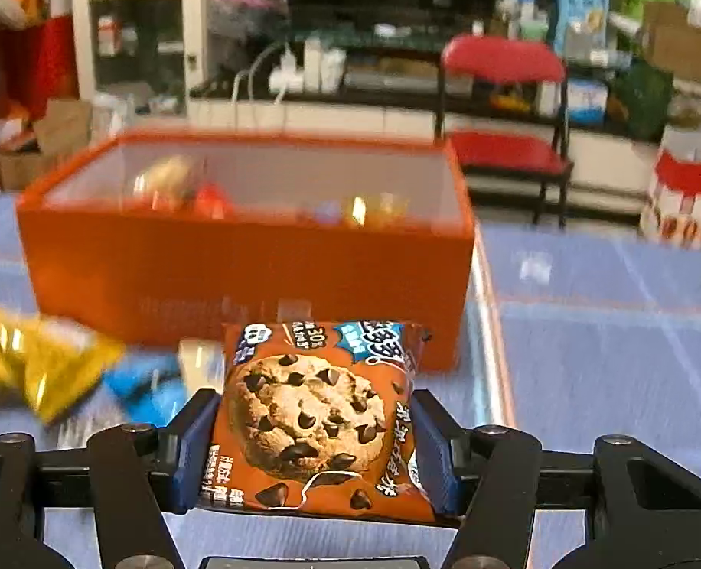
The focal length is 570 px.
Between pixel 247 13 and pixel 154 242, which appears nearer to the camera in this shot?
pixel 154 242

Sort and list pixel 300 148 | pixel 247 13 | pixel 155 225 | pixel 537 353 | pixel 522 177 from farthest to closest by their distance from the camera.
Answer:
pixel 247 13 > pixel 522 177 > pixel 300 148 > pixel 537 353 > pixel 155 225

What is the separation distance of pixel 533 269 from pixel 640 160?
1.188 meters

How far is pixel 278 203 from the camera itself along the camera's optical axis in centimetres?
47.9

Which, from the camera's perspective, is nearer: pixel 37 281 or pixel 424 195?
pixel 37 281

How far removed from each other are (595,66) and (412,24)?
21.78 inches

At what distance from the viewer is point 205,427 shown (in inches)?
4.54

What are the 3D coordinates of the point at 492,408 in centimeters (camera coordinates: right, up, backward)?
(8.6, -7.4, -33.3)

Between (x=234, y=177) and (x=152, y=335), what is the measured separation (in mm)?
171

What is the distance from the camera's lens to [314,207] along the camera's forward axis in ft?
1.573

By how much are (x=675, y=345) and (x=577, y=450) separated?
0.522 ft

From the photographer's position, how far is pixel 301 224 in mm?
308

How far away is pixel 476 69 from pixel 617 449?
1325mm

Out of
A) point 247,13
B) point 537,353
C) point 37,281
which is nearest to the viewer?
point 37,281

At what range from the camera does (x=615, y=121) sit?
142.0 centimetres

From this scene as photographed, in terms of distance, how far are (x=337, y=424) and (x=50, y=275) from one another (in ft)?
0.958

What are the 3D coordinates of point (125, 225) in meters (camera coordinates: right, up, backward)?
(-0.131, 0.034, -0.315)

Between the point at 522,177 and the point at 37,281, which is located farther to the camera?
the point at 522,177

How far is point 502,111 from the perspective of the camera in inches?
57.67

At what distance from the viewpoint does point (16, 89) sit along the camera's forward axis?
1577mm

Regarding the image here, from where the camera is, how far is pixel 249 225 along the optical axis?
30.9cm

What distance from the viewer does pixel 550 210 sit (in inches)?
60.90

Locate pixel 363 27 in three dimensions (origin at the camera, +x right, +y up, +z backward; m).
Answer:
(0.043, 0.752, -1.560)
